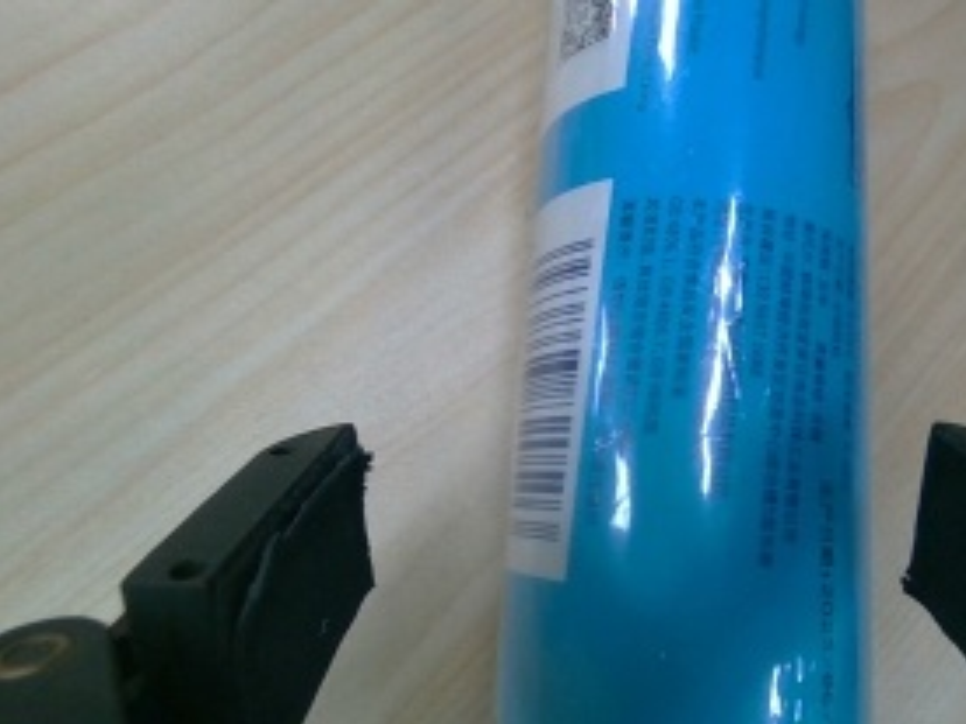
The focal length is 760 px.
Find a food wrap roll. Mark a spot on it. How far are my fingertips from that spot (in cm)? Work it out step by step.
Where the fingertips would meet: pixel (632, 470), depth ~ 11.4 cm
Food wrap roll: pixel (691, 421), depth ~ 10.5 cm
Ahead = object depth - fingertip depth = 10.5 - 11.4 = -0.9 cm
Right of the fingertips ~ 0.7 cm
Down from the fingertips ~ -0.7 cm
Distance = sqrt(ahead**2 + right**2 + down**2) = sqrt((-0.9)**2 + 0.7**2 + (-0.7)**2) = 1.3 cm
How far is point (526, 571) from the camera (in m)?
0.113
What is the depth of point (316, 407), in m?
0.153
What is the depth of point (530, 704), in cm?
10.7
